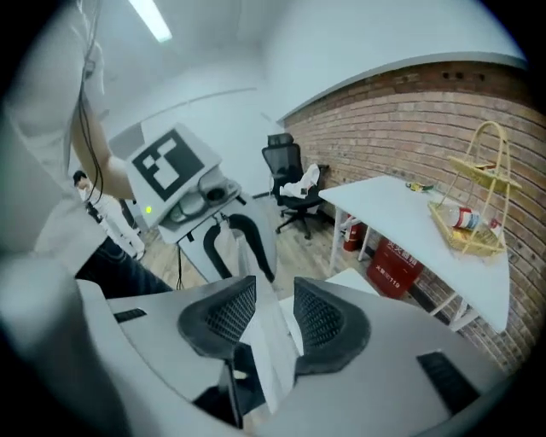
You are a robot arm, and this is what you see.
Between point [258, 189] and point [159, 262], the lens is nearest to point [159, 262].
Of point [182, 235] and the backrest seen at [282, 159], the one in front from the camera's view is point [182, 235].
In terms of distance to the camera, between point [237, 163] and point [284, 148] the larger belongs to point [237, 163].
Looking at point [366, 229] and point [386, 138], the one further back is point [366, 229].
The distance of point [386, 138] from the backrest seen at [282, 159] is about 3.5 ft.
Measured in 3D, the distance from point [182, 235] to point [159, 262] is 6.6 ft.
